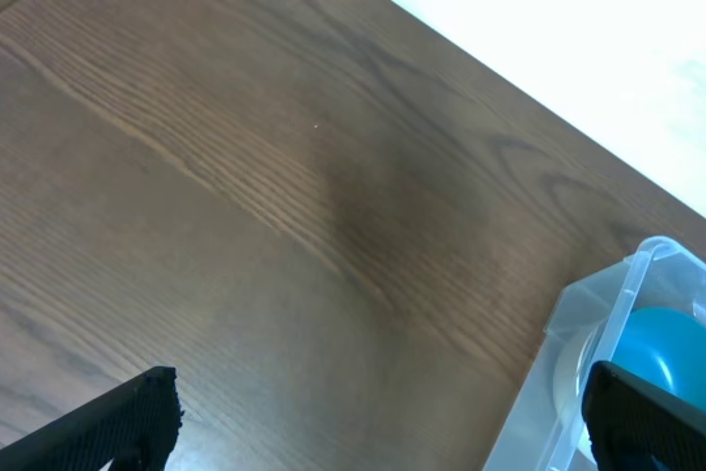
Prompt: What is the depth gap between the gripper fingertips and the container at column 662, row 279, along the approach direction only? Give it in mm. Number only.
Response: 280

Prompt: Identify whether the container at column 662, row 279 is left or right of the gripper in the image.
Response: right

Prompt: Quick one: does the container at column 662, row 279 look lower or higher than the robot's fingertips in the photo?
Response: higher

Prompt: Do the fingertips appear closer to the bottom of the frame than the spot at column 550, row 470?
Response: no

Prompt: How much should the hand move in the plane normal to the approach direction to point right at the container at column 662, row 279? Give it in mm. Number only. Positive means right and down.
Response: 283, 146

